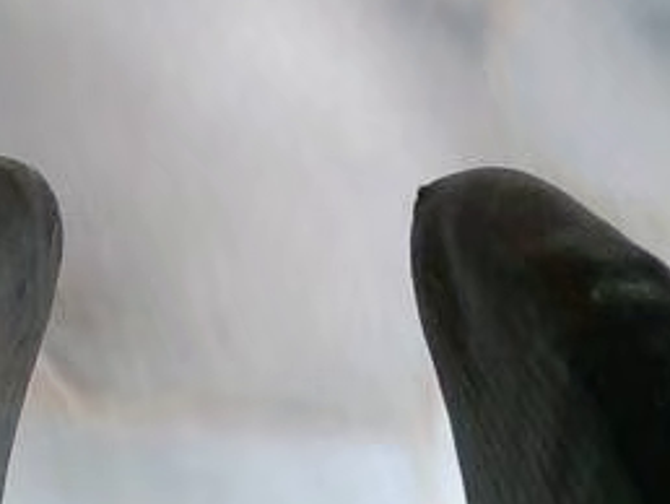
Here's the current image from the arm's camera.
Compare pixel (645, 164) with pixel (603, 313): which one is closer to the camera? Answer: Pixel (603, 313)
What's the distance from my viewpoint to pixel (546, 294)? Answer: ~77mm
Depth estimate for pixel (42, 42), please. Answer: ~496mm
